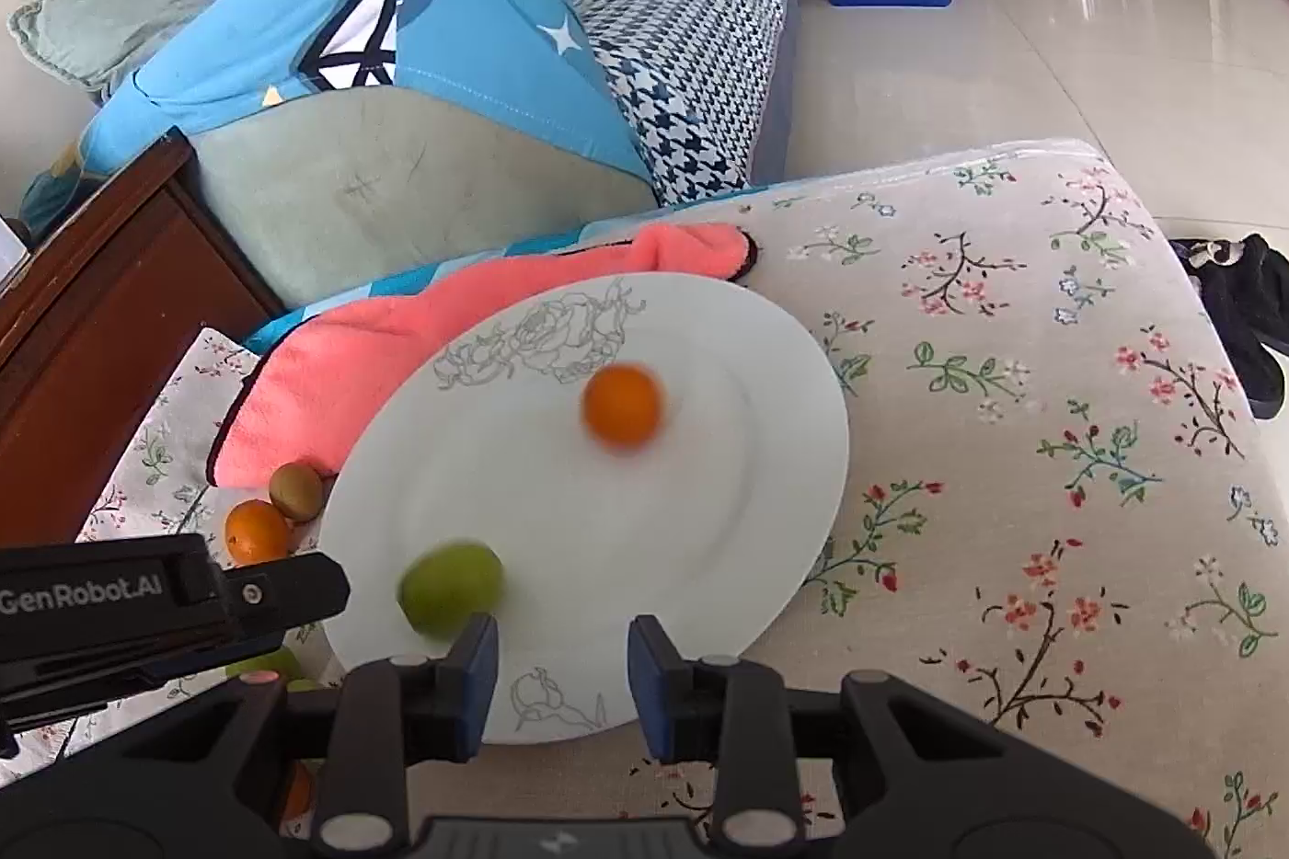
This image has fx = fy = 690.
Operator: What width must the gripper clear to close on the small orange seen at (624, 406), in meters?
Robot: 0.030 meters
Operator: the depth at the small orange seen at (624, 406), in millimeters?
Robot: 241 millimeters
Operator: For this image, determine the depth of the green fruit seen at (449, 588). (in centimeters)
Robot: 21.9 centimeters
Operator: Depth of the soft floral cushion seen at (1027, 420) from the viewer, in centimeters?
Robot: 18.7 centimeters
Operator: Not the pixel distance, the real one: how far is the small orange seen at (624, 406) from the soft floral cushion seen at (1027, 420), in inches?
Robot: 5.6 inches
